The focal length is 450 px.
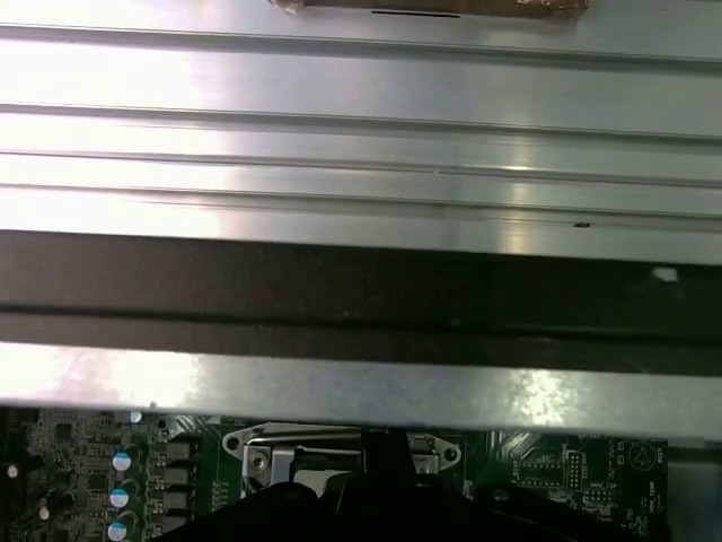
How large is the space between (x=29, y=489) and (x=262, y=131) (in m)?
0.19

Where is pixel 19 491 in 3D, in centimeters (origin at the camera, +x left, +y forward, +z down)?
(14.6, 19.0, 9.3)

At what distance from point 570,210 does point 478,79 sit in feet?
0.27

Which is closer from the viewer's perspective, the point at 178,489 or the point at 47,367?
the point at 47,367

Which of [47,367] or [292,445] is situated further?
[292,445]

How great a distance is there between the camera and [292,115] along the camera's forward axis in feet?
0.74

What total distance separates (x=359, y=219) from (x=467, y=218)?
0.186ft

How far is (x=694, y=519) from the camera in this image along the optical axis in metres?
0.21

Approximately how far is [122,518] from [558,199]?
0.832 ft

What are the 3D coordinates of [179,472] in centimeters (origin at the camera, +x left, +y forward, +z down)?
(7.5, 18.7, 8.3)

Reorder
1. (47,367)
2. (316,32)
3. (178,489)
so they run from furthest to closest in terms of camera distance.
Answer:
(316,32), (178,489), (47,367)

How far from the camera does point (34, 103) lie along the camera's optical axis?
0.726 ft

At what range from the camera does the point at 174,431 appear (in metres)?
0.19

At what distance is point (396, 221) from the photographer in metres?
0.23

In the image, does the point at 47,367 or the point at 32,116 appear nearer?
the point at 47,367

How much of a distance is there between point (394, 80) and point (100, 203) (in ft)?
0.54

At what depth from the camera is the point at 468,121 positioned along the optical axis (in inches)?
8.94

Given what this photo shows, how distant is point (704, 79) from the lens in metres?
0.22

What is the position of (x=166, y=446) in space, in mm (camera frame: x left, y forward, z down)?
(83, 192, 74)

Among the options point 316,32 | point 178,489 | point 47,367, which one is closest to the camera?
point 47,367

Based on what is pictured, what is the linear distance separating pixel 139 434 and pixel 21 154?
0.505 feet

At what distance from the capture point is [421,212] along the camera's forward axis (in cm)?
23.3

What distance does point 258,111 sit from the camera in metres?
0.23
